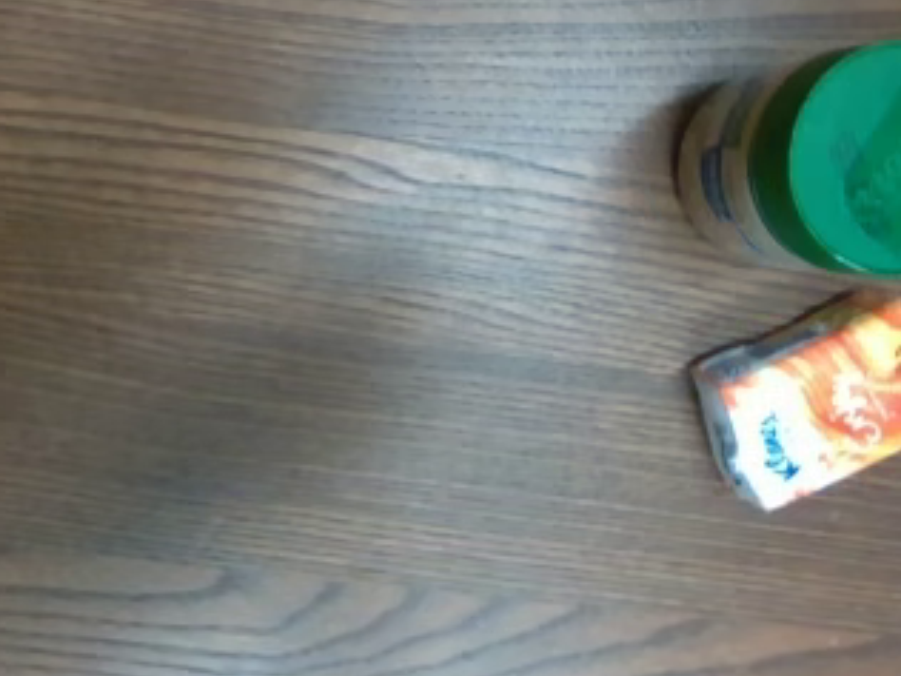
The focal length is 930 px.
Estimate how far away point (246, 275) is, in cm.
33.1
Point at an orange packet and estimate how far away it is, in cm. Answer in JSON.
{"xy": [816, 395], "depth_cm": 31.6}
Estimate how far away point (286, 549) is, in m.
0.340
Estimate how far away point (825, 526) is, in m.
0.350
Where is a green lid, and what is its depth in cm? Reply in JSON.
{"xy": [879, 146], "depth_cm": 23.9}
